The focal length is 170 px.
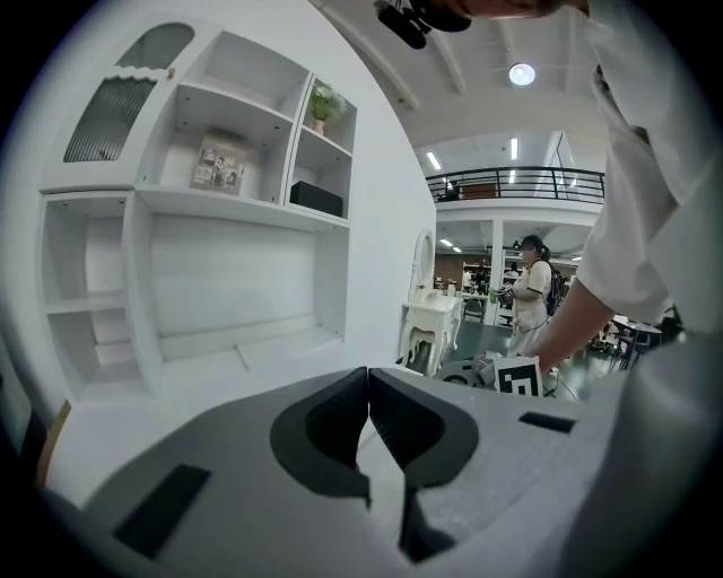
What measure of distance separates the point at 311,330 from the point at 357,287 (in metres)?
0.413

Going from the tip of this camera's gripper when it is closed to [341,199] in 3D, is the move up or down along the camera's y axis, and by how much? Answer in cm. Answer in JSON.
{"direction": "up", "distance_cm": 41.1}

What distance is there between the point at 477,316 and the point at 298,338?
4.256 metres

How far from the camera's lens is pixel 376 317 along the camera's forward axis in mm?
1312

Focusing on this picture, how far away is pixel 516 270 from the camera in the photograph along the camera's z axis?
3264mm

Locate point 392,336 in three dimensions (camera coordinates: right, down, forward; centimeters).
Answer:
(26.8, 49.2, 158.1)

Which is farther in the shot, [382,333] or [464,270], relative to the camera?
[464,270]

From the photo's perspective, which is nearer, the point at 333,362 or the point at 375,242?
the point at 333,362

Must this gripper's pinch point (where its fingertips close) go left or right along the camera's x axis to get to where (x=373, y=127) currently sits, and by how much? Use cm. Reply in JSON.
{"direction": "right", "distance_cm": 5.8}

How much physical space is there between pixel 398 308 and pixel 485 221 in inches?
133.47

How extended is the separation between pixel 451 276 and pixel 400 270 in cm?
423.4

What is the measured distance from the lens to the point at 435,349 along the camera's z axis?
1.515 meters

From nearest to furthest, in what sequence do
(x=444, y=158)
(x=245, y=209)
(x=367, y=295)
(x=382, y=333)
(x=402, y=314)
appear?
(x=245, y=209), (x=367, y=295), (x=382, y=333), (x=402, y=314), (x=444, y=158)

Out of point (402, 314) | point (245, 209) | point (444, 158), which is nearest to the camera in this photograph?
point (245, 209)

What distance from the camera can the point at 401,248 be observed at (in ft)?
4.982

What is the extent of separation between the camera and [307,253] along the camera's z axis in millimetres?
799

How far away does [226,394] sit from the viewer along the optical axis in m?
0.328

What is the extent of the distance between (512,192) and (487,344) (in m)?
3.407

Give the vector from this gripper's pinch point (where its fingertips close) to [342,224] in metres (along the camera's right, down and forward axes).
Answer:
(-0.093, -0.297, 0.538)

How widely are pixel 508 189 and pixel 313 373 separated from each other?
4889 mm

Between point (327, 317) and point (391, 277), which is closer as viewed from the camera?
point (327, 317)

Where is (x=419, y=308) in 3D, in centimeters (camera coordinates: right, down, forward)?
(53.1, 22.3, 159.2)

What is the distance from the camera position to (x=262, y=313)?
657mm

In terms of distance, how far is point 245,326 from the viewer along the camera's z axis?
1.946 feet

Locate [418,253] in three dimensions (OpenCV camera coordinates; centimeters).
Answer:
(58.4, -35.0, 178.5)

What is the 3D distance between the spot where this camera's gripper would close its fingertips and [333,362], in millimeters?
521

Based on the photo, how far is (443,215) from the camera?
381.1 cm
